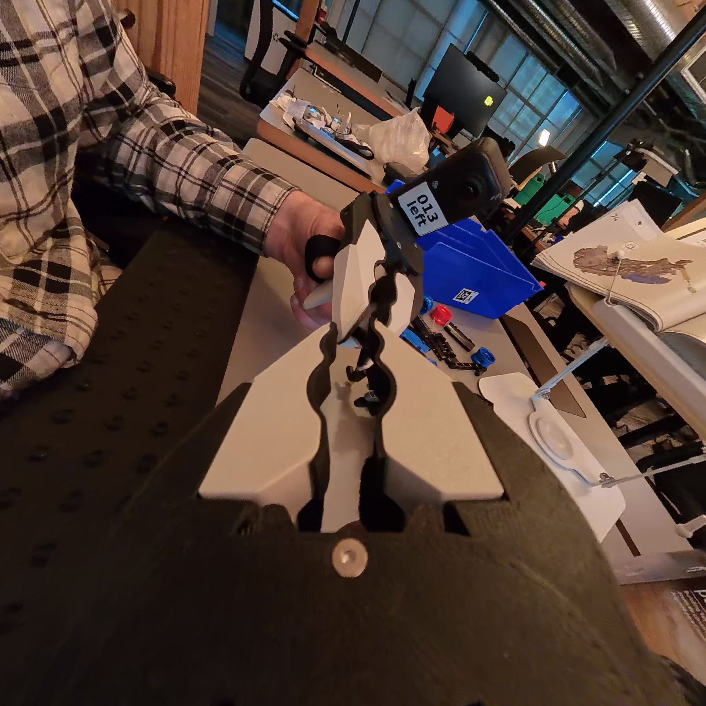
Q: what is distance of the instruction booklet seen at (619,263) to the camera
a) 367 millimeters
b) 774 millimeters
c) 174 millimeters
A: a
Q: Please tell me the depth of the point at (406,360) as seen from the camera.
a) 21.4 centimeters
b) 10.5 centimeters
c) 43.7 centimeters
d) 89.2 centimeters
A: b
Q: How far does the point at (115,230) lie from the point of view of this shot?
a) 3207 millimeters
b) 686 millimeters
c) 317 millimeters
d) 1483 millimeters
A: c
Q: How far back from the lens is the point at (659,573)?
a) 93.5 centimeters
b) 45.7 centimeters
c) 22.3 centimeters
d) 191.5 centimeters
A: c
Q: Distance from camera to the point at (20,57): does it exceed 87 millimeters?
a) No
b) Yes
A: b
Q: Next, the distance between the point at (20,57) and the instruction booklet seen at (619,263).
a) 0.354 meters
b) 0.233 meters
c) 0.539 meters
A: c
